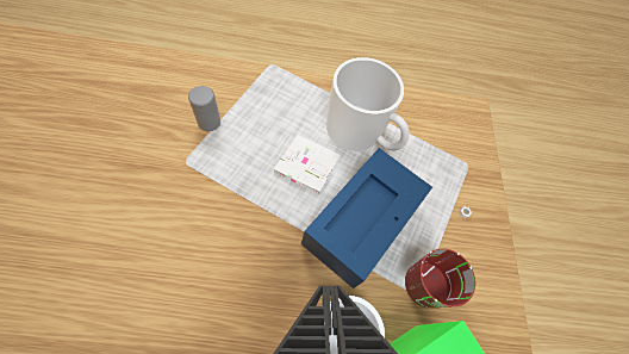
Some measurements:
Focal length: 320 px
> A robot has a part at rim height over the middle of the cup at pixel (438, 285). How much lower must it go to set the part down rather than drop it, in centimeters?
approx. 5.3 cm
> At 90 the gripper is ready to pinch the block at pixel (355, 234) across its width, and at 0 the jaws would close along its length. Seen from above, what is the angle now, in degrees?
approx. 51°
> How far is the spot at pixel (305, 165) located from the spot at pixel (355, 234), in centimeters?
approx. 12.6 cm
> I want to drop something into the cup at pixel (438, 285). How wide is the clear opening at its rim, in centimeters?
approx. 5.8 cm
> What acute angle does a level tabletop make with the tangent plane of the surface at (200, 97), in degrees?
approx. 1°
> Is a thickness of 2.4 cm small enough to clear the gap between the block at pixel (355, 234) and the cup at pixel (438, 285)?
yes
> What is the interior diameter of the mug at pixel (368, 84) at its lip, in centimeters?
approx. 8.1 cm
